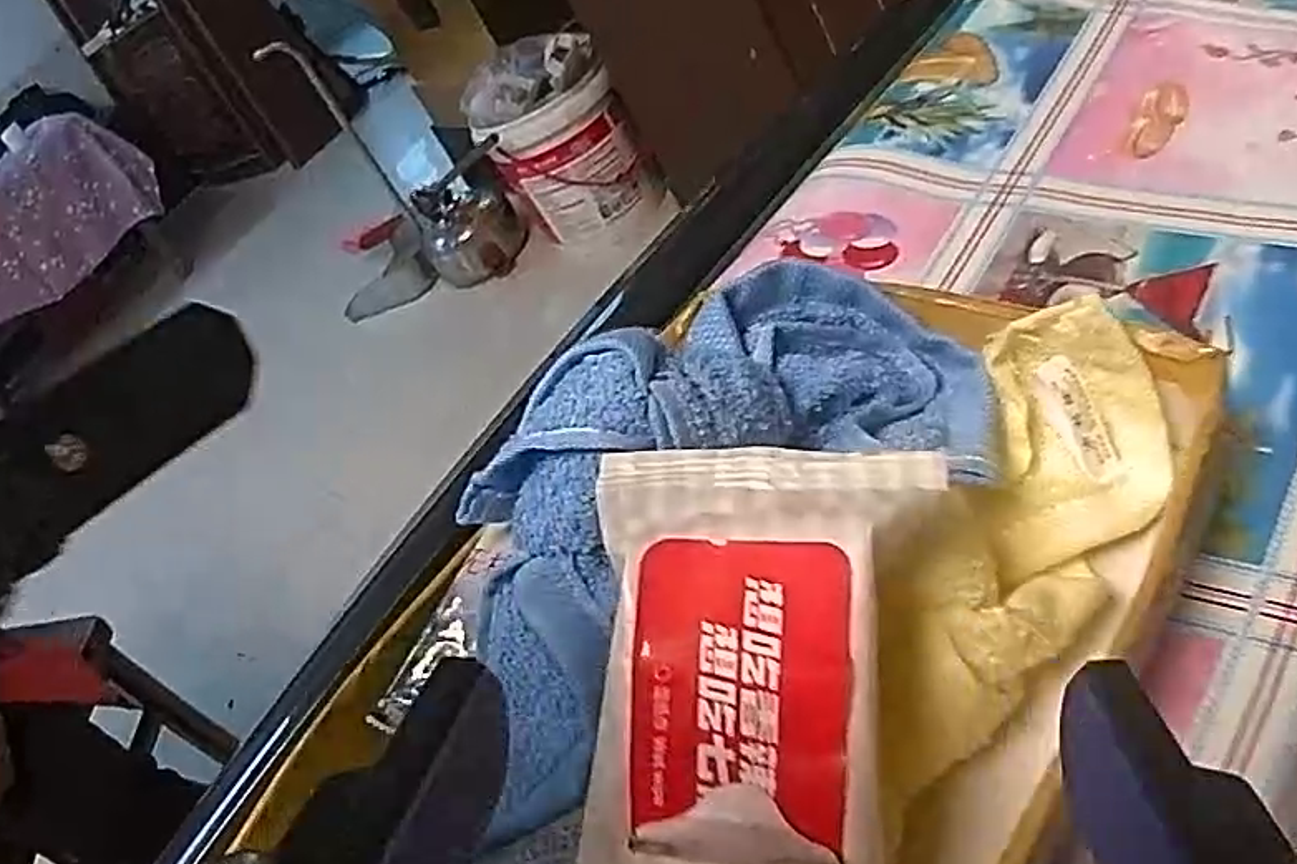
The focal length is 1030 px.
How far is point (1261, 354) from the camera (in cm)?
27.9
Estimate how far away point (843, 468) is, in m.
0.207
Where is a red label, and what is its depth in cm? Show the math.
Pixel: (743, 627)
Edge pixels: (630, 689), (850, 701)
Span in pixels = sqrt((850 - 630)**2 + (701 - 689)**2) = 220 px
Real span ~ 4.0 cm
Depth = focal length * real span / span in pixels = 1030 * 4.0 / 220 = 18.7 cm
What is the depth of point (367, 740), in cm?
26.3
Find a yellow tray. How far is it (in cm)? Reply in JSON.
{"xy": [982, 830], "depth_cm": 21.1}
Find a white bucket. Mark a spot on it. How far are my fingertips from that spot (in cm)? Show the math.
Where the fingertips would meet: pixel (790, 689), depth ~ 12.9 cm
White bucket: pixel (568, 155), depth ~ 187.4 cm
Ahead = object depth - fingertip depth = 187.4 - 12.9 = 174.5 cm
Right of the fingertips ~ -40.6 cm
Down from the fingertips ~ -51.6 cm
Straight-line distance = sqrt(ahead**2 + right**2 + down**2) = sqrt(174.5**2 + (-40.6)**2 + (-51.6)**2) = 186.4 cm
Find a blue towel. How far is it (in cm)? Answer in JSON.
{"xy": [808, 357], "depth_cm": 27.9}
